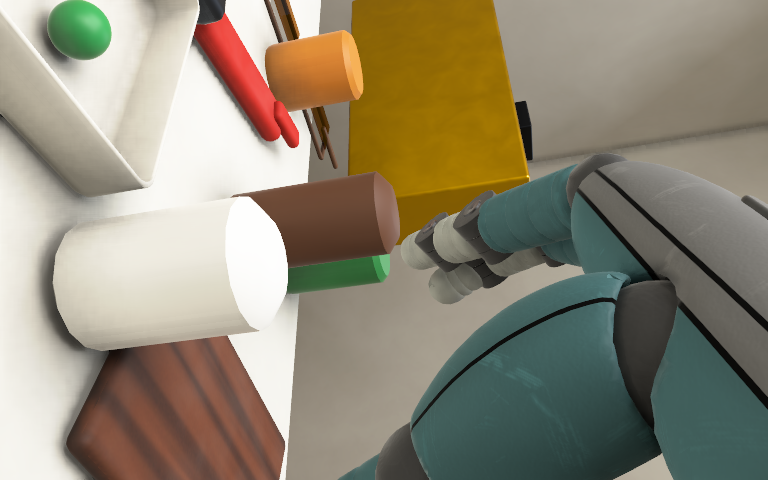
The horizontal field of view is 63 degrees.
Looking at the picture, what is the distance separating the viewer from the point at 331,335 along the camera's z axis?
187.5 centimetres

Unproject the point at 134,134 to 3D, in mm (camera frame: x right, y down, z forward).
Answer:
(-123, -52, 308)

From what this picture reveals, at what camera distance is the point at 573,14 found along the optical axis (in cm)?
164.0

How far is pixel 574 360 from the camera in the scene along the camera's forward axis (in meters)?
0.07

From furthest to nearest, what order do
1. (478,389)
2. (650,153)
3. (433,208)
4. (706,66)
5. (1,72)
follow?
(650,153) → (706,66) → (433,208) → (1,72) → (478,389)

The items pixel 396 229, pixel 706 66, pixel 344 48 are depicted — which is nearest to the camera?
pixel 396 229

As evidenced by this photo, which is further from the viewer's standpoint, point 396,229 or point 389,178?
point 389,178

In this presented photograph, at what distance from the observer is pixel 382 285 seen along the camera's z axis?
6.361 ft

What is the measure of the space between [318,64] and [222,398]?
1.067 feet

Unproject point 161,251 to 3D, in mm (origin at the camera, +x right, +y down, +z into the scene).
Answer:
(-87, 4, 244)

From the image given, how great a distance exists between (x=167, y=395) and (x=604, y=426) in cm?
28.1

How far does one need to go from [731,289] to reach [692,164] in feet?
6.92

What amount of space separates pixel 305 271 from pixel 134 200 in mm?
208

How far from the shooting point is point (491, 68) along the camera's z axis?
1.03m

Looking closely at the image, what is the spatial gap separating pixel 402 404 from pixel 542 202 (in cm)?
163.8

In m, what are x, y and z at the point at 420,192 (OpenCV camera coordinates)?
(0.053, -0.069, 0.910)

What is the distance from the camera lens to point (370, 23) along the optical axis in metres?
1.18

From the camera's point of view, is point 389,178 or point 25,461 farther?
point 389,178

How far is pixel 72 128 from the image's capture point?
249 mm

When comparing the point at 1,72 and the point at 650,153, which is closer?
the point at 1,72

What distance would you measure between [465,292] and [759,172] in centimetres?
203.4

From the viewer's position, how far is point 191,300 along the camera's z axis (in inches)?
9.56

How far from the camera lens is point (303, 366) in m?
1.83
